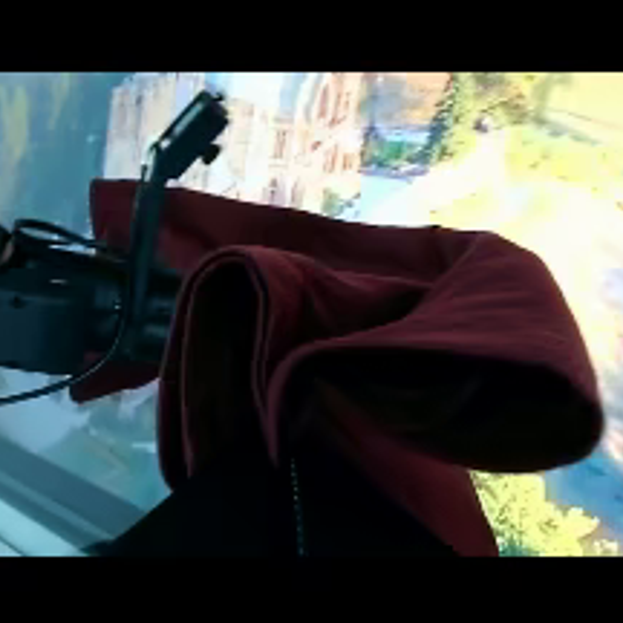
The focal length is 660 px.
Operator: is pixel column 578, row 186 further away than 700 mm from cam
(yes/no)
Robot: No
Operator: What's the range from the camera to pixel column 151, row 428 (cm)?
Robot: I'd say 61.1 cm.
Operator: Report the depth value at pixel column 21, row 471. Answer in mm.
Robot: Estimated at 725 mm.
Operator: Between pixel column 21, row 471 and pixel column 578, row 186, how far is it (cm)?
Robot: Best guess: 63.5 cm.
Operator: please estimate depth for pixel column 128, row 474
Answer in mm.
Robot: Roughly 621 mm.
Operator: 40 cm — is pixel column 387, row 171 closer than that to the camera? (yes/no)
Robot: No
